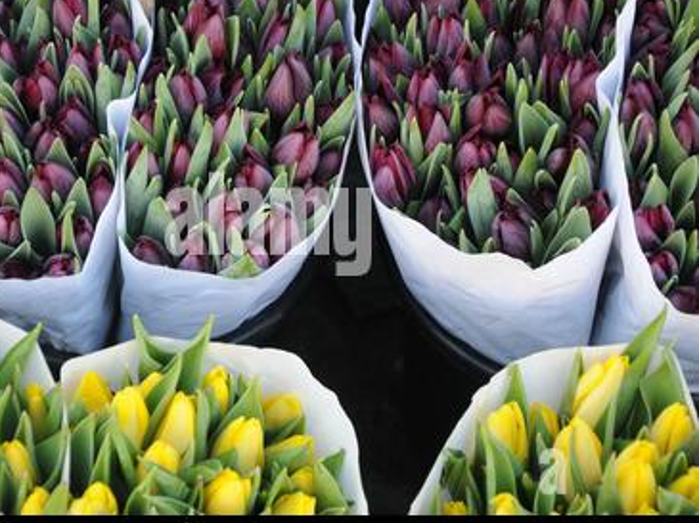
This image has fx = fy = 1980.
If I'm looking through this camera, how far away is the yellow tulip bud at (583, 453)? Roughly is fine. Reply in plain English.
Answer:
1.4 m from the camera.
What's the distance between the purple tulip bud at (288, 87) and the yellow tulip bud at (583, 453)? Roughly is fine. Reply in plain English.
Answer:
Roughly 0.4 m in a straight line.
How about the purple tulip bud at (288, 87), does it exceed 0.015 m across? Yes or no?
Answer:
Yes
